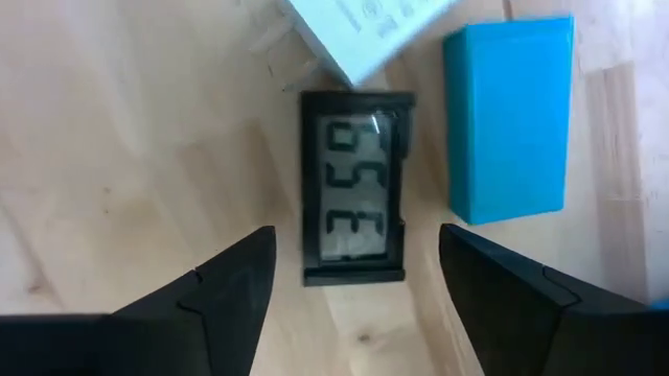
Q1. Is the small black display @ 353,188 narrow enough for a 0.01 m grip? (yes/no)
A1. no

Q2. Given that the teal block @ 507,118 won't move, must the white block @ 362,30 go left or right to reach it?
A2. right

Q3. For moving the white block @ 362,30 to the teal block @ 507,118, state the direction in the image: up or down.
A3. down

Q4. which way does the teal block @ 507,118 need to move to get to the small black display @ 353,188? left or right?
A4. left

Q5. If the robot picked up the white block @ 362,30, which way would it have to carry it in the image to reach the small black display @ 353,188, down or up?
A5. down

